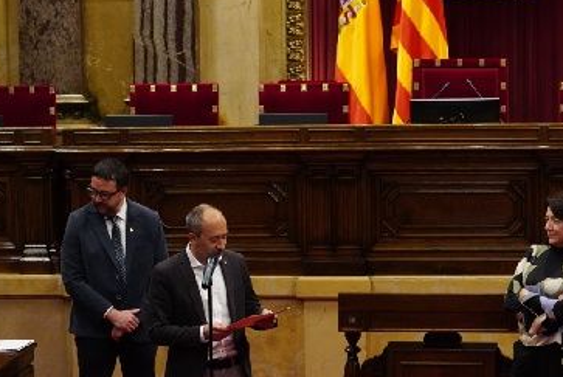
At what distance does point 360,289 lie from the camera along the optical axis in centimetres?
786

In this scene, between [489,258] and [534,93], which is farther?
[534,93]

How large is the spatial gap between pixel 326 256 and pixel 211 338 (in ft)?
6.49

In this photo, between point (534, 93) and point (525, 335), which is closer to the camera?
point (525, 335)

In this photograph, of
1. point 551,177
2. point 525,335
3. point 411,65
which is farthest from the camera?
point 411,65

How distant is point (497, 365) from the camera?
266 inches

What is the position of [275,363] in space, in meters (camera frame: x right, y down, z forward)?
(-0.03, 0.85, 7.92)

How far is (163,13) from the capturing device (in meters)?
11.8

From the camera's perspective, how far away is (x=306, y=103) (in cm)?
974

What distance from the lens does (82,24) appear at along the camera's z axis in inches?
469

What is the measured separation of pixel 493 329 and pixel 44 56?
591 centimetres

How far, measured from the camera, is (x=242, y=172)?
8.03m

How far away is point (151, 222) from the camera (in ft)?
22.5

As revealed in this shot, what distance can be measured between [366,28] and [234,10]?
1.00 meters

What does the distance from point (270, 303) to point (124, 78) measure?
4.33 metres

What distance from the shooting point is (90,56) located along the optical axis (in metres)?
11.9

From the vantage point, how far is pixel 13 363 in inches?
273

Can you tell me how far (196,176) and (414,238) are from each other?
1.11 metres

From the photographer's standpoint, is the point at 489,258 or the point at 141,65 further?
the point at 141,65

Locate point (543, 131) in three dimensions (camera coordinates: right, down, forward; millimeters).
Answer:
(1252, -274, 7843)

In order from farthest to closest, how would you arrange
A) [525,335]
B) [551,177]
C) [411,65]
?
[411,65]
[551,177]
[525,335]

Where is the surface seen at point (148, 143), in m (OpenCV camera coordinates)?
(-0.65, -0.22, 8.10)

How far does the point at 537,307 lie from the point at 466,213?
6.20ft
